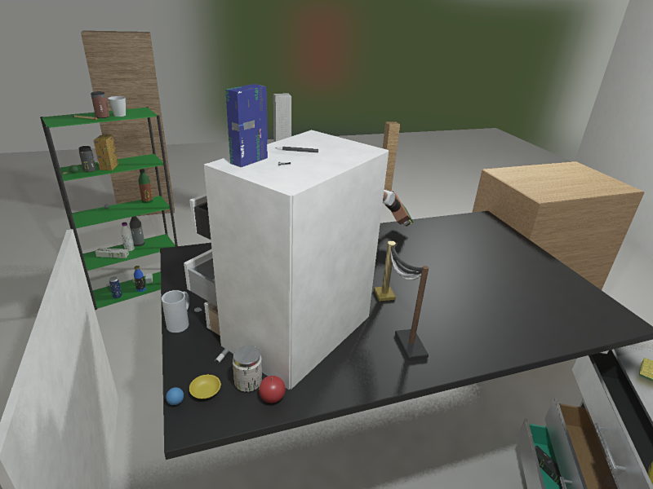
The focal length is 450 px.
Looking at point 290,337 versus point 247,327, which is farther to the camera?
point 247,327

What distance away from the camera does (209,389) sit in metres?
1.190

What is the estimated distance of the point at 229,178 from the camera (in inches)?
39.90

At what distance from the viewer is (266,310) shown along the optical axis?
112.7cm

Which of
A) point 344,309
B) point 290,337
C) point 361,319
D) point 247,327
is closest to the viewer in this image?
point 290,337

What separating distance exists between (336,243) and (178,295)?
22.34 inches

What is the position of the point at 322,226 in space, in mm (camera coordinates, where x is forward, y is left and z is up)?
(1057, 9, 43)

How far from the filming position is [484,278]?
172.2cm

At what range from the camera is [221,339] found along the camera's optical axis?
1.322 metres

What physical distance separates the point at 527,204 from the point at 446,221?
14.14 inches

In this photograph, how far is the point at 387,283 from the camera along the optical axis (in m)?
1.556

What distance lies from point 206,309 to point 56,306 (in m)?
0.462

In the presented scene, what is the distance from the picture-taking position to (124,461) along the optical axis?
6.055 ft

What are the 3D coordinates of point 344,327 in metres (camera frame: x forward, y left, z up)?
(1.354, -0.053, -0.251)

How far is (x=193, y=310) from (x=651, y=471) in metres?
1.441

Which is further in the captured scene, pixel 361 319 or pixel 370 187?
pixel 361 319

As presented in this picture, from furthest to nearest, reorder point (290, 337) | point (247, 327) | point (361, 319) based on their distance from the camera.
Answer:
point (361, 319), point (247, 327), point (290, 337)

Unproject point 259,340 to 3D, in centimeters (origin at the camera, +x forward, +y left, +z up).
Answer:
(119.8, 17.8, -25.7)

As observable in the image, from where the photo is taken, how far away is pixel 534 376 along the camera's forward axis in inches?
93.26

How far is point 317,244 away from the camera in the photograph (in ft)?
3.488

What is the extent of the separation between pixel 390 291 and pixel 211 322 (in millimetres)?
628

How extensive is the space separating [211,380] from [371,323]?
53.5cm
